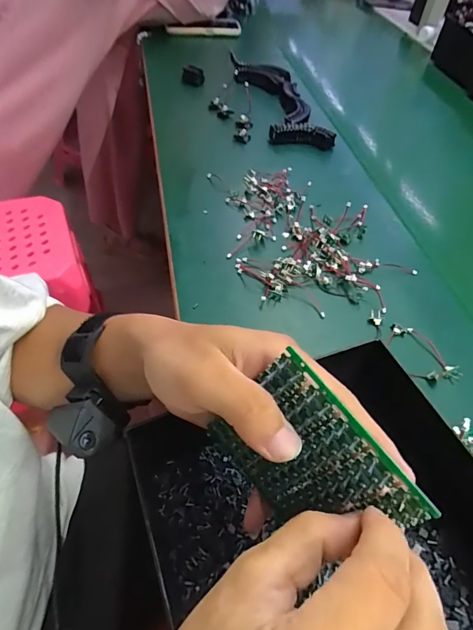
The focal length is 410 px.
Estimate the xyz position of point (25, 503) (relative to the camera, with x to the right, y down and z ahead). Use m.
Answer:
(-0.180, 0.161, 0.345)

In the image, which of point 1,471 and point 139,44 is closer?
point 1,471

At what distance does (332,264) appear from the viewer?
469 millimetres

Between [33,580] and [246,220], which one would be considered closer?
[33,580]

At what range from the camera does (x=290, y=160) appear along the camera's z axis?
0.642m

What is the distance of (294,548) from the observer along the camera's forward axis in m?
0.156

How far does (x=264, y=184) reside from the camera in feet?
1.834

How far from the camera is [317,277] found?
0.456 meters

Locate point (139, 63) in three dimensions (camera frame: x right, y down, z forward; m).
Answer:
(-0.227, -0.586, 0.983)

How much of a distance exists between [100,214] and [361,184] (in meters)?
1.093

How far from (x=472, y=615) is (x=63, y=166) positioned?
1965 millimetres

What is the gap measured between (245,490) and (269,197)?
1.260ft

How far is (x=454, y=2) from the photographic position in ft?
3.821

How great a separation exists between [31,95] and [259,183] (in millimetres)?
608

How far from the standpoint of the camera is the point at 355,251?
0.497 m

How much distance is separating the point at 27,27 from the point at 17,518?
897 mm

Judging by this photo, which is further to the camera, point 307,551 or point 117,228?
point 117,228

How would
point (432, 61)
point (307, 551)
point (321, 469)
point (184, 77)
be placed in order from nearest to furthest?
point (307, 551)
point (321, 469)
point (184, 77)
point (432, 61)

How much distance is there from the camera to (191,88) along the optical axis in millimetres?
779

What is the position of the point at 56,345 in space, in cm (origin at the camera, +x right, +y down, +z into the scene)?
(-13.8, 2.4, 31.6)

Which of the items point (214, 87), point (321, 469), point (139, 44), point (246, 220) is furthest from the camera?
point (139, 44)

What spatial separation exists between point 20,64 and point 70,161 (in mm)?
970

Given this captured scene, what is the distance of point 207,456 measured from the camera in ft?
0.965
